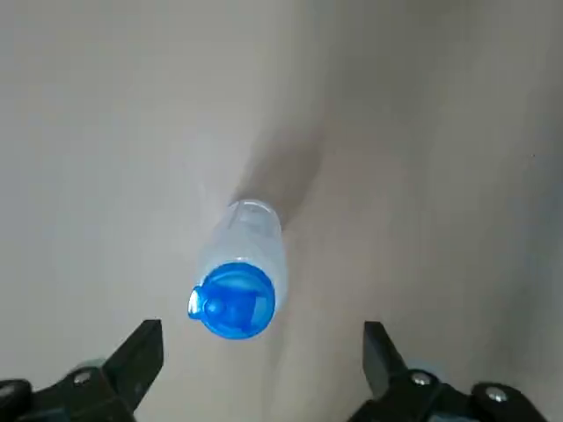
fingers to the blue cap how far
In cm, please. No need to be exact. Answer: 12 centimeters
